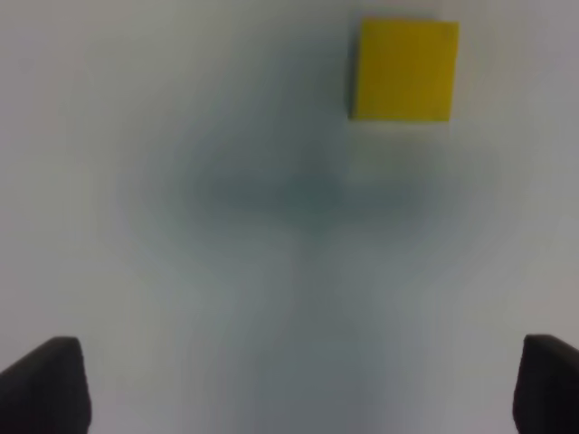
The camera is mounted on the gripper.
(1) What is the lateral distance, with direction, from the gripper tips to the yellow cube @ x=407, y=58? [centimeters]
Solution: About 4.8 cm to the right, I think.
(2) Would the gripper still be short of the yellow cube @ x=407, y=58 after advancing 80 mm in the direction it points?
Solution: yes
